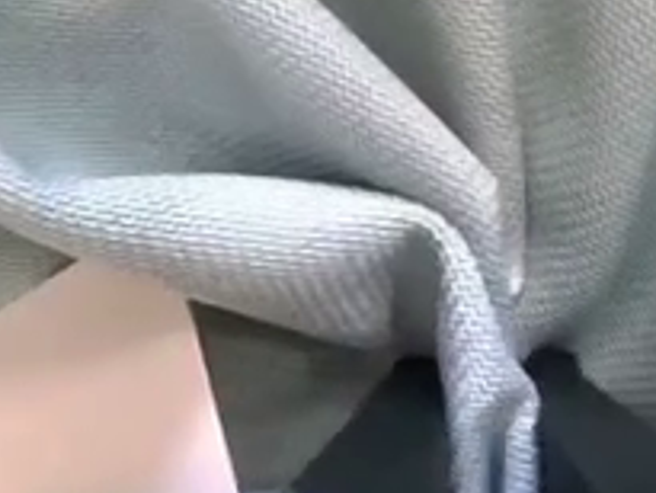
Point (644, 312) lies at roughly 99 mm from the camera.
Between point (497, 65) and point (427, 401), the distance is 31 mm.
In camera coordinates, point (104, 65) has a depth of 96 mm.
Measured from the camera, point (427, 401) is 92 mm away.
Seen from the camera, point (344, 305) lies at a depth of 96 mm.
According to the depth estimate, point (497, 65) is 95 mm from the camera.
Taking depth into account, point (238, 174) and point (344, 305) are 16 mm apart.
